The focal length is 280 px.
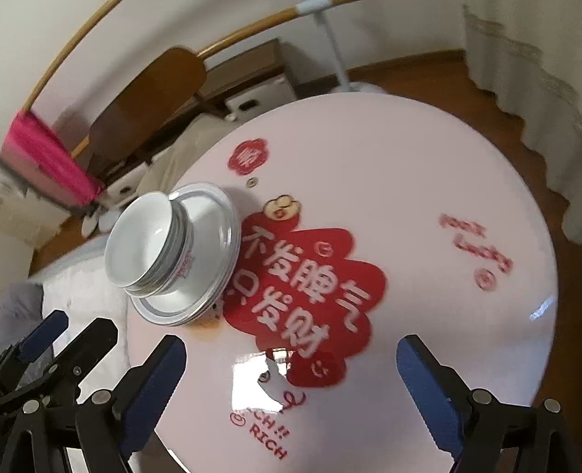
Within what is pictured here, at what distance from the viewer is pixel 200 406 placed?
0.948 ft

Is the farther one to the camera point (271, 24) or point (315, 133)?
point (271, 24)

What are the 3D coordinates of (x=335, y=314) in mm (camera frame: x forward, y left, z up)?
(280, -46, -80)

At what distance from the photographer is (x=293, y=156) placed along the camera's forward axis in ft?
1.27

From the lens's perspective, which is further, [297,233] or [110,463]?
[297,233]

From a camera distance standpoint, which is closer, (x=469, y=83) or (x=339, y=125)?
(x=339, y=125)

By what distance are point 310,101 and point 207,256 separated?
29.7cm

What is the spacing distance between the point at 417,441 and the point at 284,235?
27.4 centimetres

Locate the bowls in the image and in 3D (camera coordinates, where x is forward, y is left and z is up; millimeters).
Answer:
[153,244], at (269, 143, -7)

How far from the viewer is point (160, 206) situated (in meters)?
0.28

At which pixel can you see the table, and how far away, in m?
(433, 187), 0.287 m

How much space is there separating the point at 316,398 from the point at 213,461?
160mm

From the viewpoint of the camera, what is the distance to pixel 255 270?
340 millimetres

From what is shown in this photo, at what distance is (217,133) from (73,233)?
2342 millimetres

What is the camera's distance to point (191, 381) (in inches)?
12.15

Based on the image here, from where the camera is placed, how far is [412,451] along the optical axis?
7.35 inches

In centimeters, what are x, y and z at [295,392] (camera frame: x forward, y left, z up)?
(26.2, -0.5, -16.3)

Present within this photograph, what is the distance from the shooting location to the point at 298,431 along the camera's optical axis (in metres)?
0.24

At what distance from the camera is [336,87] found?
4.432ft
